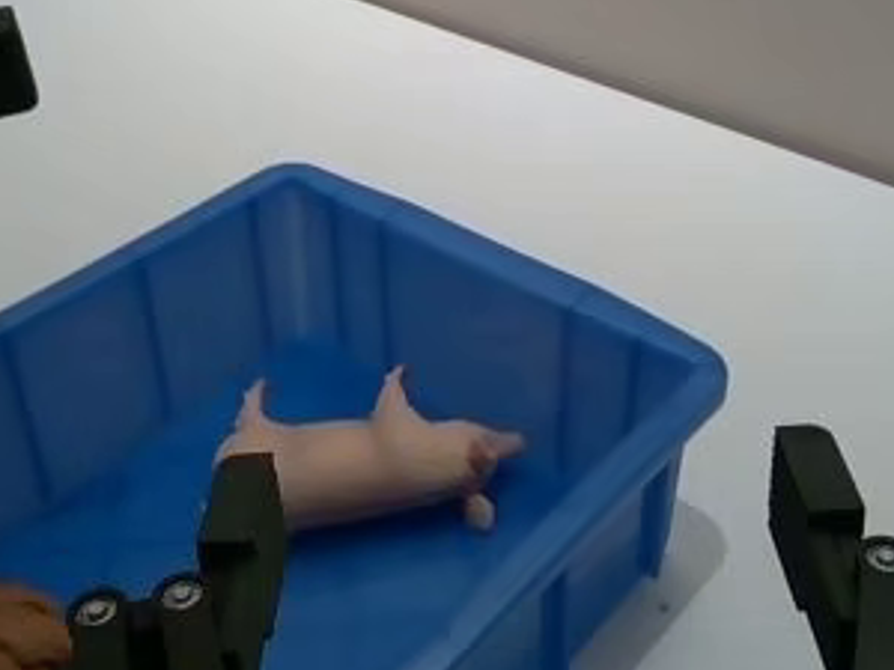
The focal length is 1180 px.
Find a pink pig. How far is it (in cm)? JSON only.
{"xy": [388, 463], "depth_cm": 35.1}
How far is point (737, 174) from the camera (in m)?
0.541
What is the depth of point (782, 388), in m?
0.420
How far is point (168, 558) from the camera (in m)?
0.347
